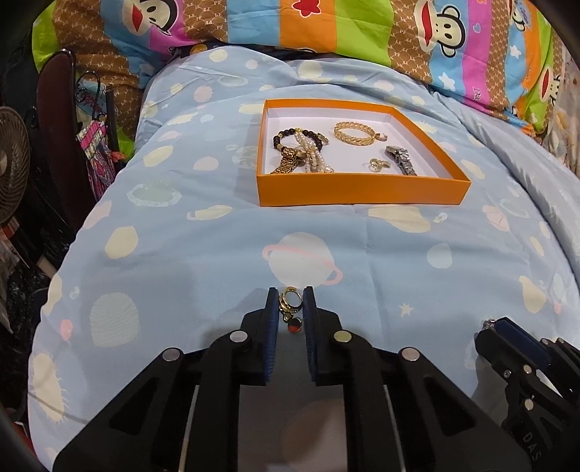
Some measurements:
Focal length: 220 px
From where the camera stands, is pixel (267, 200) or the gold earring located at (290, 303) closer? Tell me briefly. The gold earring located at (290, 303) is nearer the lens.
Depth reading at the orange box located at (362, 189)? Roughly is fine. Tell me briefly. Roughly 0.17 m from the viewpoint.
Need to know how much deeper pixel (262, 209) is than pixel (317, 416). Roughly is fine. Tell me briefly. 0.09 m behind.
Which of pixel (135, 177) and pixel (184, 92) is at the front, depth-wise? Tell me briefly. Pixel (135, 177) is closer to the camera.
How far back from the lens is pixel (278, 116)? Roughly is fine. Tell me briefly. About 0.30 m.
